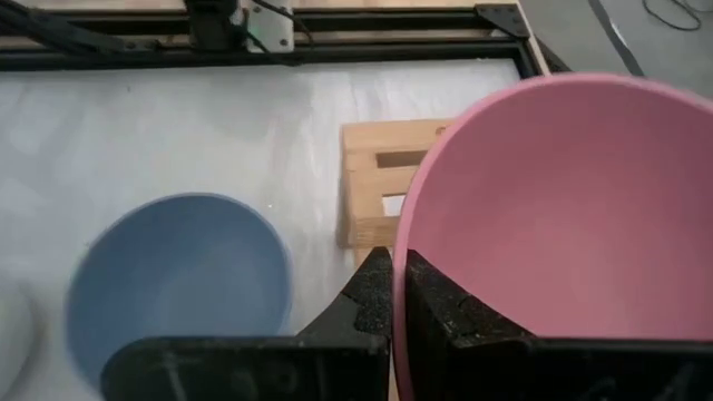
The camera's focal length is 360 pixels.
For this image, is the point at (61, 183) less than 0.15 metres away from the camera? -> No.
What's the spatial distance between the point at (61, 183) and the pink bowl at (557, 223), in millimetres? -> About 445 millimetres.
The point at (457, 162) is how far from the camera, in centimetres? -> About 12.7 centimetres.
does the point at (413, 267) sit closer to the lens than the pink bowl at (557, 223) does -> Yes.
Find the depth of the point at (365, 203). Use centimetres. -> About 18.4 centimetres.
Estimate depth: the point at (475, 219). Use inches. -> About 5.8 inches.
